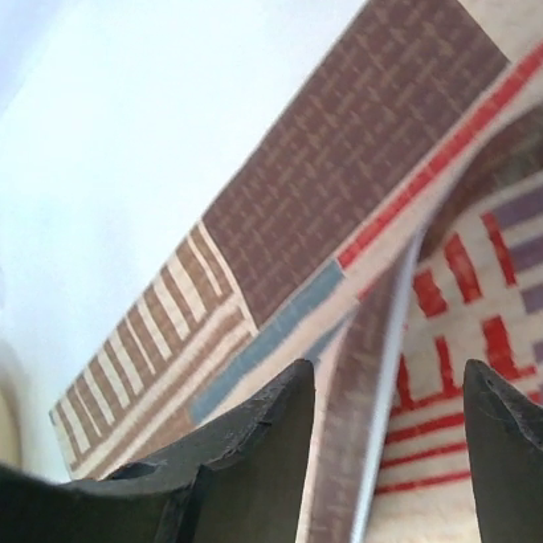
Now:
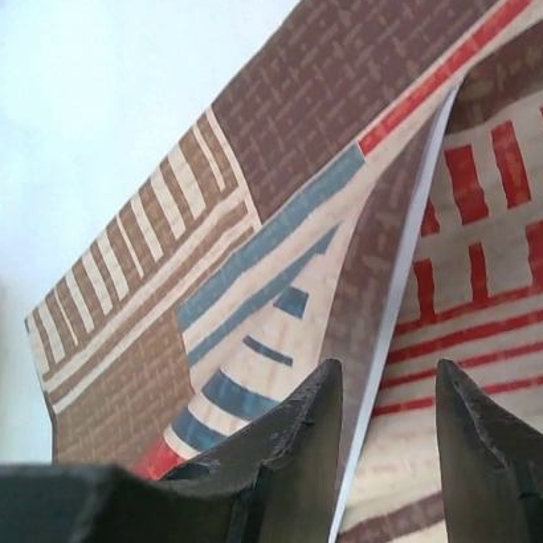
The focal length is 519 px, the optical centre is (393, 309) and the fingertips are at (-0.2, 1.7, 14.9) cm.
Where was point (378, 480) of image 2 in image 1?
out of view
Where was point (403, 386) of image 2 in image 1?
[391, 468]
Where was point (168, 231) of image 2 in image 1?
[174, 332]
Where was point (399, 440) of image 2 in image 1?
[388, 519]
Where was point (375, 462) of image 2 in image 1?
[370, 539]
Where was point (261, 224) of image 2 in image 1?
[257, 330]
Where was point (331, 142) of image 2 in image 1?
[313, 256]
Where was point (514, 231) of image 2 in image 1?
[471, 325]
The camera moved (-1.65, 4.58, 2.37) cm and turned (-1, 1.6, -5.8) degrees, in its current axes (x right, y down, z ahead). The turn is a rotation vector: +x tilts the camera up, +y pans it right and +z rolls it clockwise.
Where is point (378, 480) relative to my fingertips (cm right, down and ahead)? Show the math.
Match in image 1: out of view, so can't triangulate
Depth ≈ 19.8 cm
Right of the camera = (x - centre x) * depth / focal length = (378 - 393) * 19.8 / 519 = -0.6 cm
Down from the camera = (y - centre y) * depth / focal length = (480 - 309) * 19.8 / 519 = 6.5 cm
Offset = (right, down, depth) - fingertips = (-0.6, 6.5, 19.8) - (-0.2, 1.7, 14.9) = (-0.4, 4.8, 4.9) cm
Between the fingers? no
